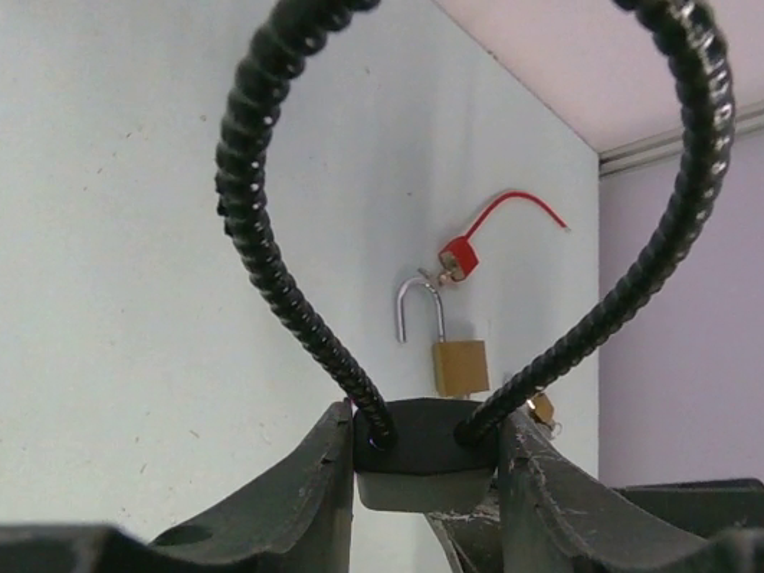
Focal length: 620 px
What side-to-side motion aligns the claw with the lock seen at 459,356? right by 2.0cm
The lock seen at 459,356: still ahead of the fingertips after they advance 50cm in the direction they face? no
